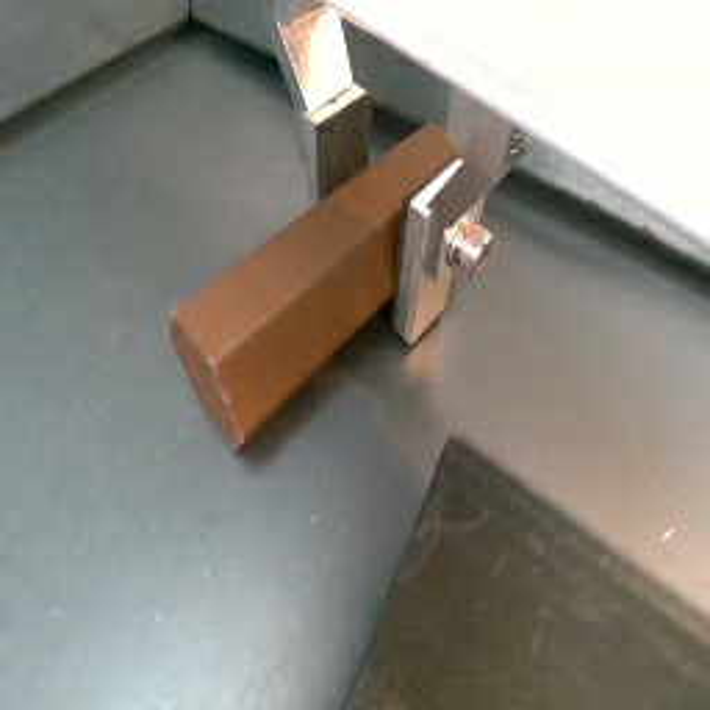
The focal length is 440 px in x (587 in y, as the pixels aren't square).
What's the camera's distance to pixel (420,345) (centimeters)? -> 14.2 cm
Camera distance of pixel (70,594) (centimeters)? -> 10.1 cm
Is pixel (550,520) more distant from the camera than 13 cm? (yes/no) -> no
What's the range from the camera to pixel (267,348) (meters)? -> 0.117 m
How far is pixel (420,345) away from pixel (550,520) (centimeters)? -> 7.1 cm
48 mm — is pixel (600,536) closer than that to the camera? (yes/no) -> no
